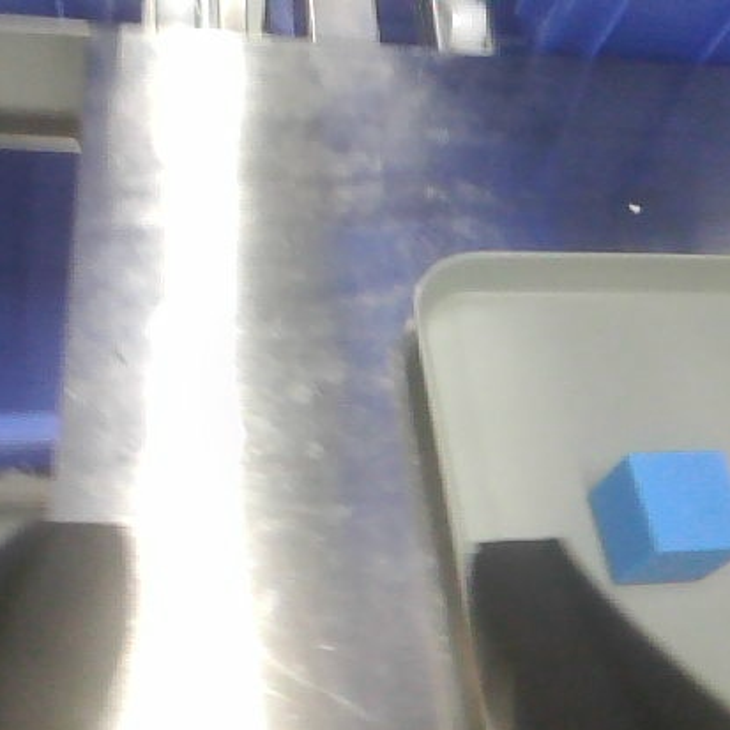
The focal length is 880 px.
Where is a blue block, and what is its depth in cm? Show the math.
Location: (669, 511)
Opposite edges: (651, 453), (690, 578)
Size in pixels = √((690 − 651)² + (578 − 453)²) = 131 px
Physical size ≈ 4.4 cm
Depth = focal length × physical size ÷ size in pixels = 880 × 4.4 ÷ 131 = 29.6 cm
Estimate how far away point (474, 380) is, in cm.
33.4
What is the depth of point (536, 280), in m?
0.36
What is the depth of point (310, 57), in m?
0.42
